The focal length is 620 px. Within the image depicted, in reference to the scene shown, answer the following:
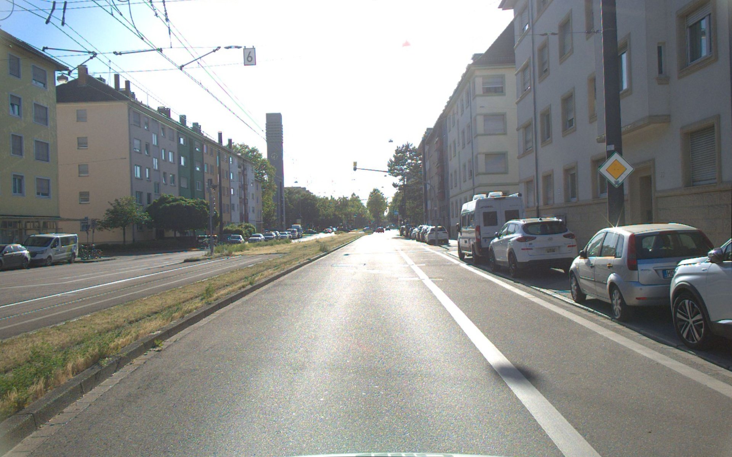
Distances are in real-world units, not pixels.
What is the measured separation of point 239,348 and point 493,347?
10.7 ft

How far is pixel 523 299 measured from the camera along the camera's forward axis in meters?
13.1

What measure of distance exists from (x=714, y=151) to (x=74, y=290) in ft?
59.6

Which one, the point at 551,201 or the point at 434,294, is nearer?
the point at 434,294

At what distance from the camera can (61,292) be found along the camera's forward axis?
1722cm

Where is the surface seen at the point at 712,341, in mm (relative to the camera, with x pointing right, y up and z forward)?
(4148, -1354, 7492)

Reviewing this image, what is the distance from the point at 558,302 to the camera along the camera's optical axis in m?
12.8

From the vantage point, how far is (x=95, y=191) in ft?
218

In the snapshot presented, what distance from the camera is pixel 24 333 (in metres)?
9.74

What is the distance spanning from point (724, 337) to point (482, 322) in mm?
3513

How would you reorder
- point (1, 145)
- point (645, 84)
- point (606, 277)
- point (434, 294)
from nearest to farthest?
point (606, 277), point (434, 294), point (645, 84), point (1, 145)

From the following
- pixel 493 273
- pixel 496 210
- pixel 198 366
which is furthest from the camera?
pixel 496 210

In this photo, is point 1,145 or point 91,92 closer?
point 1,145

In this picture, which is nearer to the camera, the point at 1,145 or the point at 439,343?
the point at 439,343

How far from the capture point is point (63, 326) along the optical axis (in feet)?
32.4

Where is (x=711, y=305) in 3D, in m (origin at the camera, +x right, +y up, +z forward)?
(4.01, -0.91, 7.27)

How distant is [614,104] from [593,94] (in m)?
3.94

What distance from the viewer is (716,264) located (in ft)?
24.0

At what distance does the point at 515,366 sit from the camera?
268 inches

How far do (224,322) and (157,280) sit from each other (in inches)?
458

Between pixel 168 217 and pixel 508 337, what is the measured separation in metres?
62.7

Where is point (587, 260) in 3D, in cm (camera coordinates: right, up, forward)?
(407, -64, 1161)

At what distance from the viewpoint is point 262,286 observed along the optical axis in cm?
1593
